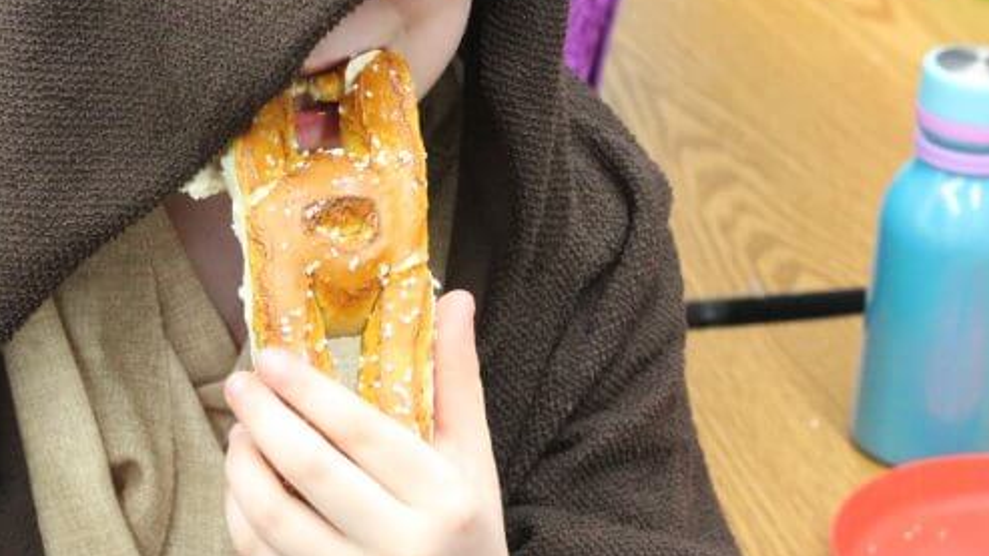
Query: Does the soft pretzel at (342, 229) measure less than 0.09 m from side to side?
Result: yes
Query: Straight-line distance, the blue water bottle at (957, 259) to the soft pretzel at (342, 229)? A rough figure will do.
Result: 0.5 m
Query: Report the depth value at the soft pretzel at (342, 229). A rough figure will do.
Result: 1.3 m
